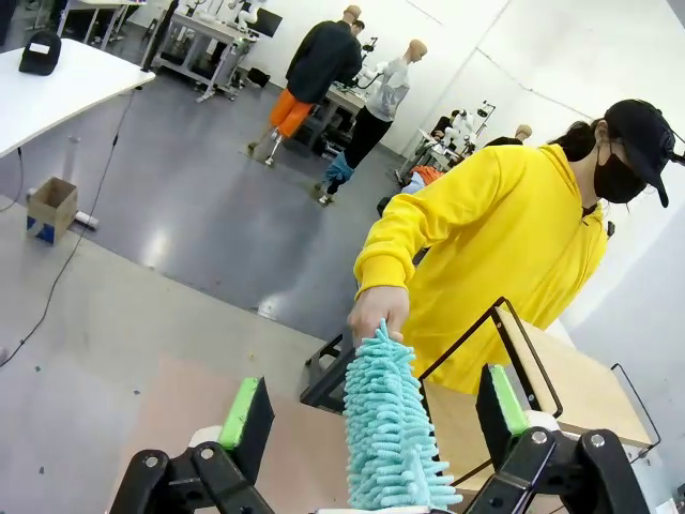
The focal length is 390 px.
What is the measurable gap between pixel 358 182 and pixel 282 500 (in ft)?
13.593

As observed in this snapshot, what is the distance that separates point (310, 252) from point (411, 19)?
4169 mm

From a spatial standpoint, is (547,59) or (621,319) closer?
(621,319)

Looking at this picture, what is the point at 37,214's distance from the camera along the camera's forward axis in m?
1.427

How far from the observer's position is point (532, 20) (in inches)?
180.63

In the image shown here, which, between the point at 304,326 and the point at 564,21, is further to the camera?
the point at 564,21

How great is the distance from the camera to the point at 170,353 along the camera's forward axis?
1557mm

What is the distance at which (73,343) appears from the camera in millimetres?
1296

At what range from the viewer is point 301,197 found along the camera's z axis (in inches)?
132.57

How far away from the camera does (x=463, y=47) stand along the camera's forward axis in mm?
4982

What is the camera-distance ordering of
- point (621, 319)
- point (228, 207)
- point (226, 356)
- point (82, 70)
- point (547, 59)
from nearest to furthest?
1. point (82, 70)
2. point (226, 356)
3. point (621, 319)
4. point (228, 207)
5. point (547, 59)

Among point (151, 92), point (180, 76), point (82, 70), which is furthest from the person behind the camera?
point (180, 76)

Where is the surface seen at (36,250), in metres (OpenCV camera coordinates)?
(-1.486, -0.064, 1.468)

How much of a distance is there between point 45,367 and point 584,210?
177.1 cm

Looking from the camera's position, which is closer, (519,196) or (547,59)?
(519,196)

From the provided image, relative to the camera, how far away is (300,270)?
2.533 m

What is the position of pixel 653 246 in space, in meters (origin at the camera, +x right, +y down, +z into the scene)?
(1.647, -0.086, 1.590)

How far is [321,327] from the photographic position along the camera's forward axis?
2.211m

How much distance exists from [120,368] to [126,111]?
2.537 m

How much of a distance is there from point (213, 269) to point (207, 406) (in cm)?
166.0

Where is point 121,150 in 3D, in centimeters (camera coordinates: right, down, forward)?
(-162.0, -82.4, 243.8)

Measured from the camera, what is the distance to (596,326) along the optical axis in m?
1.907

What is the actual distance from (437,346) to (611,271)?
1.673 metres
